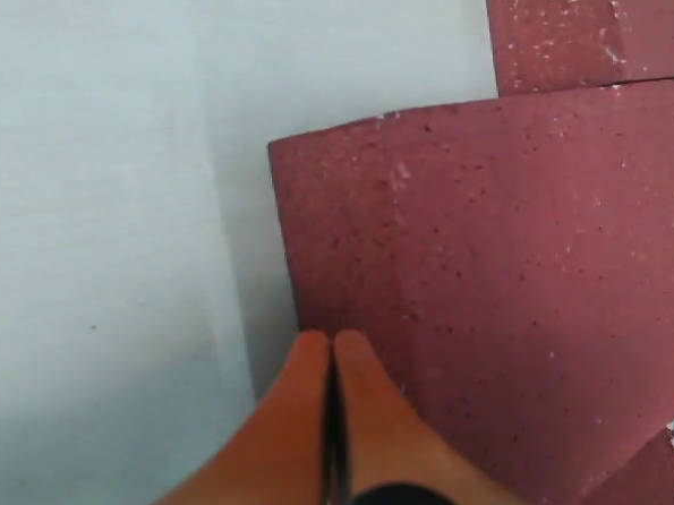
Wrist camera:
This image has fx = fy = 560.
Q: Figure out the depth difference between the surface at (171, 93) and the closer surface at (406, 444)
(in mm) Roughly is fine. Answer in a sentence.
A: From the viewpoint, the surface at (171, 93) is farther than the surface at (406, 444) by approximately 68 millimetres.
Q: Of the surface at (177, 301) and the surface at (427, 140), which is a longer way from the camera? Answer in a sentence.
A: Of the pair the surface at (177, 301) and the surface at (427, 140), the one farther out is the surface at (177, 301).
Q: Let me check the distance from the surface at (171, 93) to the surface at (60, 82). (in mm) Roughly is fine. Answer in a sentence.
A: Taking depth into account, the surface at (171, 93) and the surface at (60, 82) are 26 millimetres apart.
